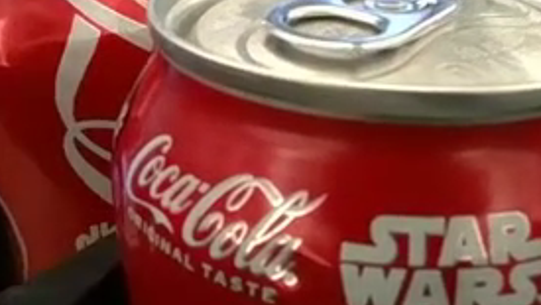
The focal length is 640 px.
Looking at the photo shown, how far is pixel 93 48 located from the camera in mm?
104

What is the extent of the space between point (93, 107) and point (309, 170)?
5.8cm

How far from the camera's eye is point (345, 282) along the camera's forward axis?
0.061 meters

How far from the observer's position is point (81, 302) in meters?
0.079

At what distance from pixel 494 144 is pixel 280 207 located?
21mm

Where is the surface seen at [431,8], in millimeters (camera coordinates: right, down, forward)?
(19, -17, 76)

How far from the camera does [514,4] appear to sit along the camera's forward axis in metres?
0.081

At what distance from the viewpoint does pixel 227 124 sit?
0.214 feet

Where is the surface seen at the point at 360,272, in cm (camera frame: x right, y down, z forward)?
(0.9, 1.1, 6.1)

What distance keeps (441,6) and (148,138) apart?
38mm

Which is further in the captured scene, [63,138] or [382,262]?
[63,138]

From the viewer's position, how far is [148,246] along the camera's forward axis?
0.071m

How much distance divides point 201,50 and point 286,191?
0.056 feet

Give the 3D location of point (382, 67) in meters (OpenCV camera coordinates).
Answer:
(0.011, -0.009, 0.064)

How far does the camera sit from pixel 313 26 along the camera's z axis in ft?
0.239

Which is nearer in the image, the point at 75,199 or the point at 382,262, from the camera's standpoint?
the point at 382,262

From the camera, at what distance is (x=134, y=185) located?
73 millimetres

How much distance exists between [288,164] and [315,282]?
0.038 ft

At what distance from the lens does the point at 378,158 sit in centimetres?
6.0

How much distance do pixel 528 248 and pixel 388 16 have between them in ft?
0.099

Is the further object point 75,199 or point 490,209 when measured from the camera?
point 75,199
